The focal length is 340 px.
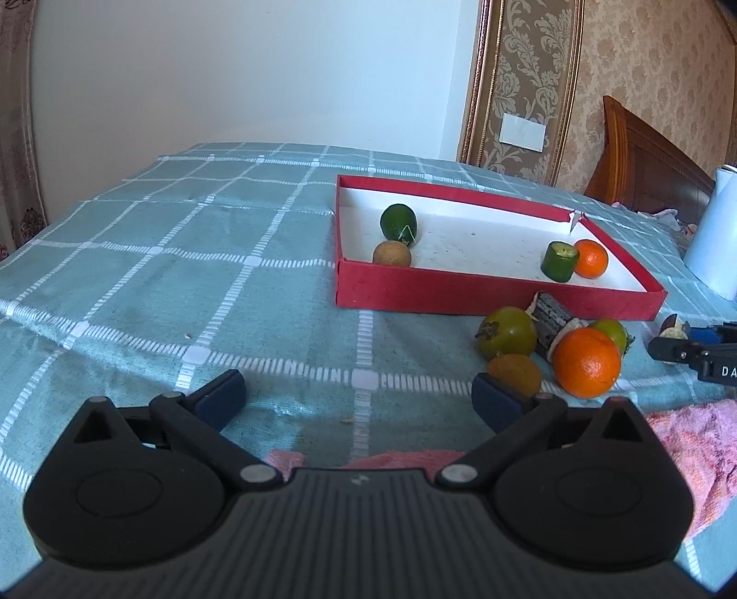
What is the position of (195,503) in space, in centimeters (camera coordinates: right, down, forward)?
(-2.9, 3.8, 4.7)

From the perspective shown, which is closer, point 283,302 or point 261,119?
point 283,302

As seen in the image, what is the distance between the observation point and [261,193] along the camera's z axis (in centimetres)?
37.5

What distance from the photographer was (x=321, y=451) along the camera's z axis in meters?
0.13

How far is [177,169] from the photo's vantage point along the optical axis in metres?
0.44

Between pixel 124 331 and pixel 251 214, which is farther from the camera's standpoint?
pixel 251 214

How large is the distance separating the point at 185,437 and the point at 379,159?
1.977 feet

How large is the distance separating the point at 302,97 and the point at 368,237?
64.3cm

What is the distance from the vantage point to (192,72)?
2.081 ft

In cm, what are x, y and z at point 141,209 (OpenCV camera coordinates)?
(-23.6, -8.9, 31.1)

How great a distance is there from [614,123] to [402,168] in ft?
3.19

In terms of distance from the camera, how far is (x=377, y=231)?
307mm

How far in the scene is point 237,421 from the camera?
0.442 ft

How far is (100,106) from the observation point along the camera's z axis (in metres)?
0.59

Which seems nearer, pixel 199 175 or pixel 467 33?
pixel 199 175

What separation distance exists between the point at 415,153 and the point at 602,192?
727 mm

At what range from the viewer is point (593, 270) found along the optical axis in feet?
0.93

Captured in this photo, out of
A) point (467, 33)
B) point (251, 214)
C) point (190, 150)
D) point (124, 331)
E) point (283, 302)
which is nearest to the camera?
point (124, 331)

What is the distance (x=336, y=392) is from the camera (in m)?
0.16

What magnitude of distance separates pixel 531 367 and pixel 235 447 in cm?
13.9

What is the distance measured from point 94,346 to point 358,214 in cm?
26.1

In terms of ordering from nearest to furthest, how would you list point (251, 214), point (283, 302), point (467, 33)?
point (283, 302) < point (251, 214) < point (467, 33)

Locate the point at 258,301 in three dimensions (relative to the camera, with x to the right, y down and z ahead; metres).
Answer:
(-0.063, 0.006, 0.208)
